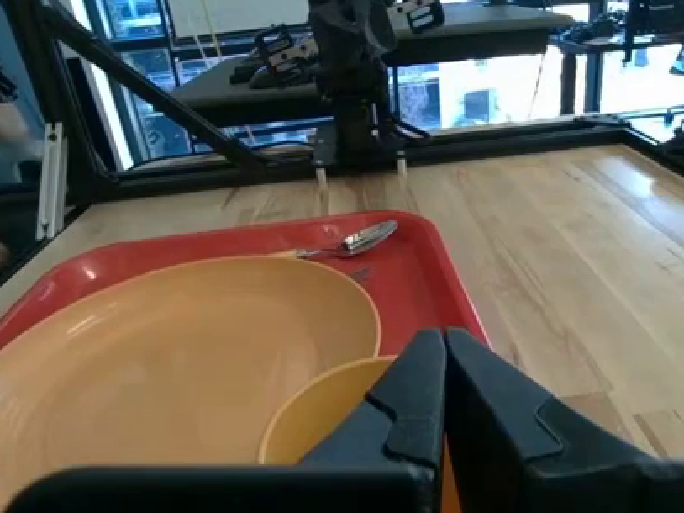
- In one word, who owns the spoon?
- Unknown
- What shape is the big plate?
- Round, with a raised rim
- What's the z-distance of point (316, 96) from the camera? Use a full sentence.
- Point (316, 96) appears at a camera distance of 0.988 m.
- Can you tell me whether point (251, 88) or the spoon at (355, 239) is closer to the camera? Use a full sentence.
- Of point (251, 88) and the spoon at (355, 239), the one in front from the camera's view is the spoon at (355, 239).
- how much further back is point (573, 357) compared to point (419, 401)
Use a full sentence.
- The depth of point (573, 357) exceeds that of point (419, 401) by 0.269 m.
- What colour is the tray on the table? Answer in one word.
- Red
